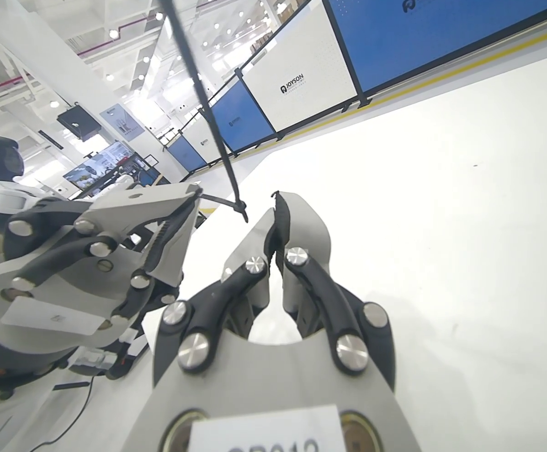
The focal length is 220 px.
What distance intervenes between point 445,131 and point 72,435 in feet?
8.159

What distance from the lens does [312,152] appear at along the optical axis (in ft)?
1.628

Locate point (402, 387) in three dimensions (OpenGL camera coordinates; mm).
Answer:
(85, -104, -138)

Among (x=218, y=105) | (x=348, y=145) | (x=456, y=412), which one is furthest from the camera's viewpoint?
(x=218, y=105)

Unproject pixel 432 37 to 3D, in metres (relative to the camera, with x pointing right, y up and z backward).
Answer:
(1.264, 1.498, -1.479)

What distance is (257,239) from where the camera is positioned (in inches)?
4.04

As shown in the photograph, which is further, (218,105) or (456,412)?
(218,105)

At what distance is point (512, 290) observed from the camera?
136 millimetres

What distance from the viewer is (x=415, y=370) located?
0.460 ft

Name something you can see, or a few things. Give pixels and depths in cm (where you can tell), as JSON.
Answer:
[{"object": "tabletop", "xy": [418, 207], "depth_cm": 22.0}, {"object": "zip tie", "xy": [215, 135]}]

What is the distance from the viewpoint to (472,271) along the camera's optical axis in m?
0.156

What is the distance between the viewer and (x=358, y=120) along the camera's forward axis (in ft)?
6.312

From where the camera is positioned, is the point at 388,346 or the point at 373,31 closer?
the point at 388,346

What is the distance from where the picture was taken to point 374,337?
2.55 inches

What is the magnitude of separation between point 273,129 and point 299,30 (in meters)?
1.195

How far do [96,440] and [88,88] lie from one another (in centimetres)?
440.6

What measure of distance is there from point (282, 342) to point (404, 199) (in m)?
0.209

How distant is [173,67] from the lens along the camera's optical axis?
183.95 inches
